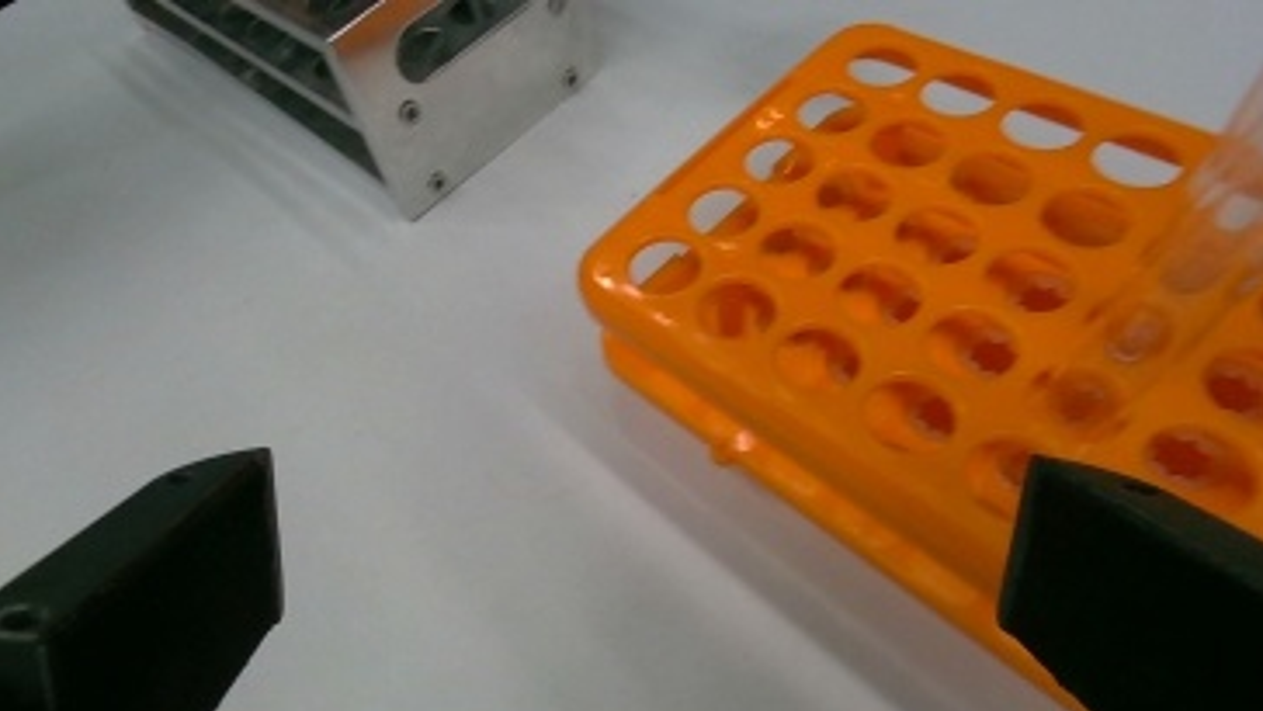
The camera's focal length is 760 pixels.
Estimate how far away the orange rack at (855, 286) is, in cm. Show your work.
Real span ≈ 12.6 cm
Edge pixels: (841, 537), (1140, 111)
Span in the image = √((1140 − 841)² + (537 − 111)²) = 520 px
Distance from the camera = focal length × real span / span in the image = 760 × 12.6 / 520 = 18.4 cm
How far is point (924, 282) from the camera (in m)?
0.169
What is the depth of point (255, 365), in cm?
26.2
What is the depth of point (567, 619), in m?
0.195
